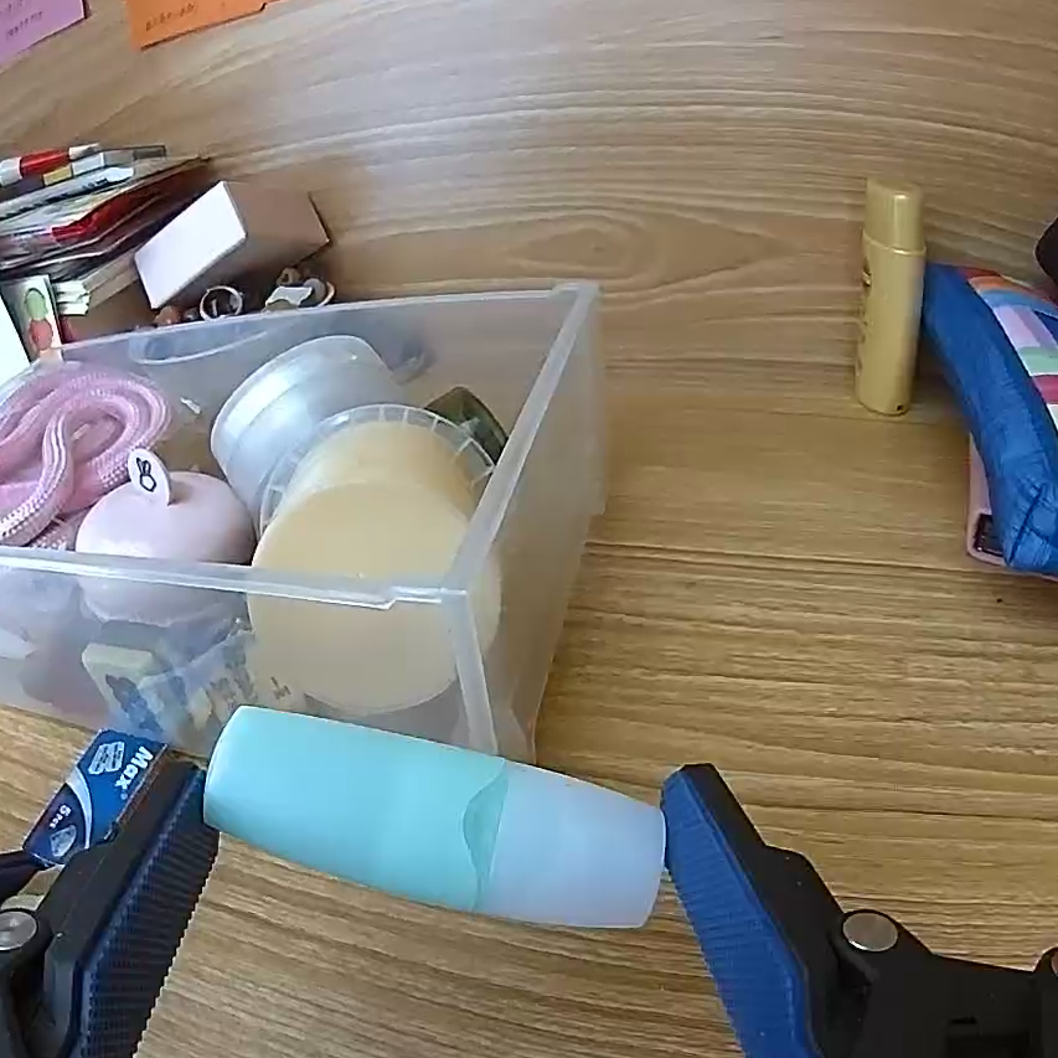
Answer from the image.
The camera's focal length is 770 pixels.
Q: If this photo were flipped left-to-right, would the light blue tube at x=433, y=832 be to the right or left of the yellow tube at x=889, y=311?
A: Right
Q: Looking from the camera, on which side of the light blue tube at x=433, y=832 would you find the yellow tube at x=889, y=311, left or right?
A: Right
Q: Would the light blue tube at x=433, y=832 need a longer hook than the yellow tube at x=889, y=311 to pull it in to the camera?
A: No
